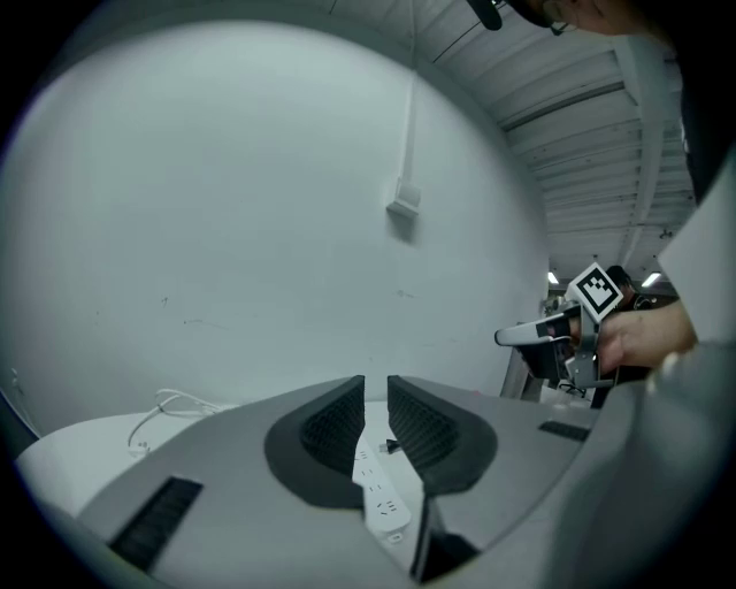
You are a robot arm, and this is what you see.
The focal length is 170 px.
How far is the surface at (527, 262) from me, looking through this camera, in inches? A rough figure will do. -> ~38in
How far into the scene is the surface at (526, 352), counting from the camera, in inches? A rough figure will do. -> ~8in
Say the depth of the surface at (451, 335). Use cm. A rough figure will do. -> ~59cm
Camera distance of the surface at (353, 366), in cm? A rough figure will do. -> ~42cm
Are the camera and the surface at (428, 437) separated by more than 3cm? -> Yes
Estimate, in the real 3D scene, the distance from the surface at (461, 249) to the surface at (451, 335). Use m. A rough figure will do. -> ~0.32m
